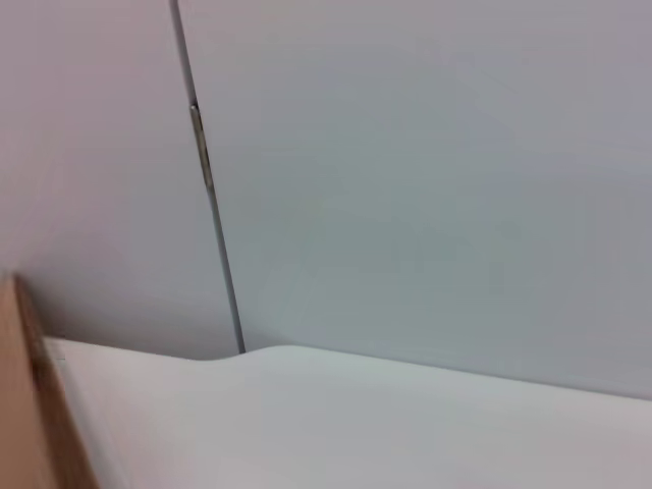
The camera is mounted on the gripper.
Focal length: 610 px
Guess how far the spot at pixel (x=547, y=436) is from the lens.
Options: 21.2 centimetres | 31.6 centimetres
31.6 centimetres
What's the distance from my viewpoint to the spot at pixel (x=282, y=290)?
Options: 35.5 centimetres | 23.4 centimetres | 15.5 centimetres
35.5 centimetres
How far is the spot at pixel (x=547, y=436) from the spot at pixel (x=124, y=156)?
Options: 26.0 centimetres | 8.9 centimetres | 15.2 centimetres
26.0 centimetres
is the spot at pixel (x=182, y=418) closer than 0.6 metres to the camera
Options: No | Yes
Yes
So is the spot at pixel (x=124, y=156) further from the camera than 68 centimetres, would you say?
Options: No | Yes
No
